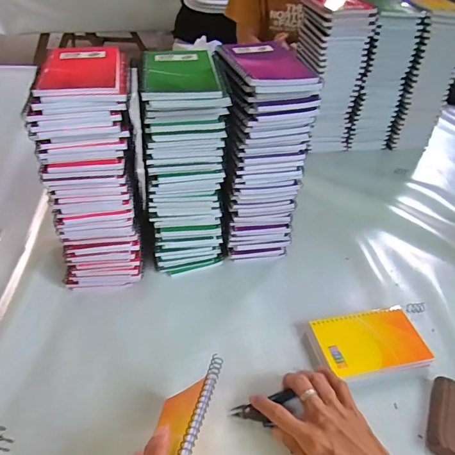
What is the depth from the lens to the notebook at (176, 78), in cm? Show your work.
Edges: (140, 80), (219, 77)
True size across the line of sight ≈ 8.7 cm
Size in the image = √((219 - 140)² + (80 - 77)²) = 79 px
Focal length ≈ 390 px
Depth = focal length × true size / size in the image = 390 × 8.7 / 79 = 42.9 cm
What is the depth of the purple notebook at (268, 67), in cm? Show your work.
Edges: (216, 49), (320, 80)
True size across the line of sight ≈ 12.9 cm
Size in the image = √((320 - 216)² + (80 - 49)²) = 109 px
Depth = focal length × true size / size in the image = 390 × 12.9 / 109 = 46.2 cm
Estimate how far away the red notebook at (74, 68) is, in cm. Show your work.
Edges: (34, 82), (127, 81)
True size across the line of sight ≈ 10.0 cm
Size in the image = √((127 - 34)² + (82 - 81)²) = 93 px
Depth = focal length × true size / size in the image = 390 × 10.0 / 93 = 41.9 cm
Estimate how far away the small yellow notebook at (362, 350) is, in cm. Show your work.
Edges: (313, 357), (423, 338)
True size across the line of sight ≈ 13.7 cm
Size in the image = √((423 - 313)² + (357 - 338)²) = 112 px
Depth = focal length × true size / size in the image = 390 × 13.7 / 112 = 47.7 cm
